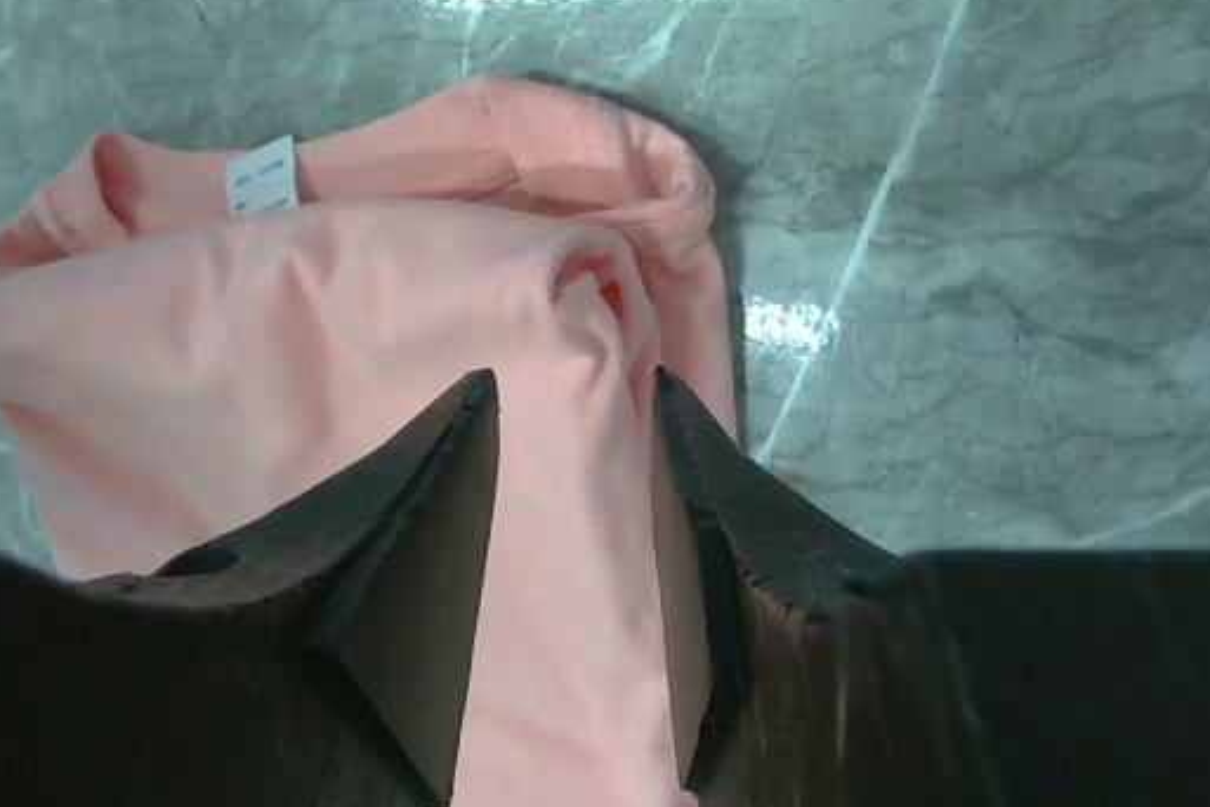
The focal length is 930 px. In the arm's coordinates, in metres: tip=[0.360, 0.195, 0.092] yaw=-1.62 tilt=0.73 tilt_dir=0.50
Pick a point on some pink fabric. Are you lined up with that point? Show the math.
Pink fabric: pixel (185, 362)
Spot straight below the gripper: (716, 287)
Error right in the picture ≈ -0.131 m
Error up in the picture ≈ -0.025 m
Picture right, in the arm's axes = (cos(yaw), sin(yaw)) = (cos(-1.62), sin(-1.62)) = (-0.049, -0.999)
Picture up, in the arm's axes = (-sin(yaw), cos(yaw)) = (0.999, -0.049)
Move = error right × picture right + error up × picture up = -0.131 × (-0.049, -0.999) + (-0.025) × (0.999, -0.049) = (-0.019, 0.132) m
Target = tip + move = (0.360, 0.195) + (-0.019, 0.132) = (0.341, 0.327) m
Distance to move = √((-0.019)² + 0.132²) = 0.133 m
Lined up (within 0.02 m)? 0.133 ≥ 0.02, so no
